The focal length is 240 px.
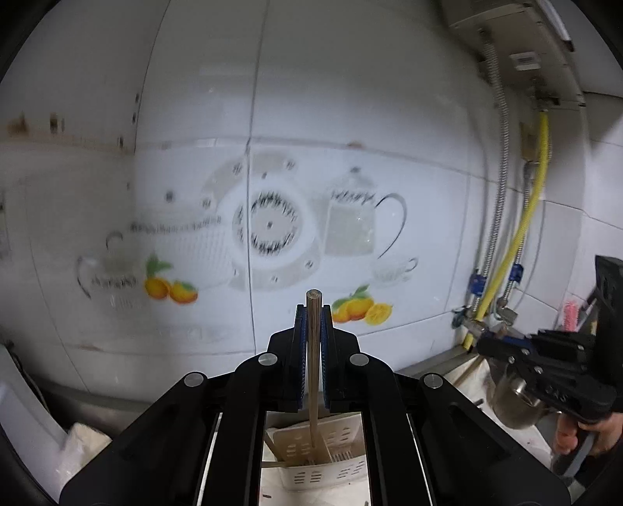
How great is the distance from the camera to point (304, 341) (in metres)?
0.09

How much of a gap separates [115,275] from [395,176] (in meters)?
0.36

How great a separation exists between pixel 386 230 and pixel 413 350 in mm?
250

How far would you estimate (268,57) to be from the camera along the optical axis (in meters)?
0.19

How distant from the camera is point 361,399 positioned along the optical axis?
0.218ft

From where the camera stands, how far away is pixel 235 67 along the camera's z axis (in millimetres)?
185

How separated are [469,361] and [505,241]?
11.50 inches

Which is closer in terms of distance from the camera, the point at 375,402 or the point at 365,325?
the point at 375,402

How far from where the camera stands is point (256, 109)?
20.8 centimetres

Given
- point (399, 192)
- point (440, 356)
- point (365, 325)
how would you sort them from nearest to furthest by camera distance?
point (399, 192) → point (365, 325) → point (440, 356)

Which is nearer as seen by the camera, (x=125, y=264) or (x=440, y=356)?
(x=125, y=264)

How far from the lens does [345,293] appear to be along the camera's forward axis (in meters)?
0.30

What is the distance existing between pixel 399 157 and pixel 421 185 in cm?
5.1

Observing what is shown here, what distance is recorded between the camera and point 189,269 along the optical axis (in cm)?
23.3

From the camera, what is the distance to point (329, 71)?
0.21 m

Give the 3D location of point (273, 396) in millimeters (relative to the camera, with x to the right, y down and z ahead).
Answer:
(-13, 46, 66)

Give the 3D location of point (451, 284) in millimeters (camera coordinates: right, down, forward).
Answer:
(244, 58, 371)
